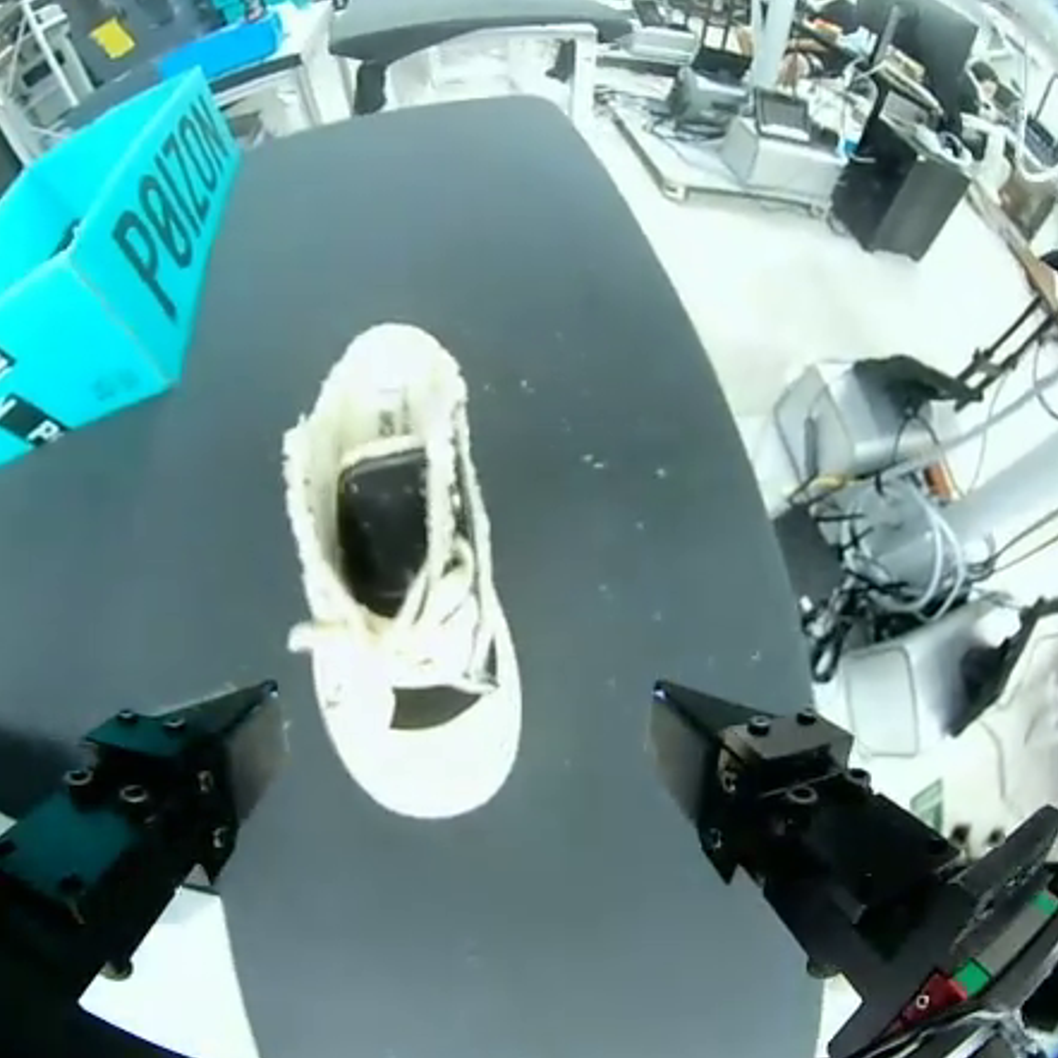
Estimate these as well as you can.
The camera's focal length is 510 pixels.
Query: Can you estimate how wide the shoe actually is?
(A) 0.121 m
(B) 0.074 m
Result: (B) 0.074 m
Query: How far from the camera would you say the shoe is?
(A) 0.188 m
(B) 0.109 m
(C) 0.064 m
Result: (A) 0.188 m
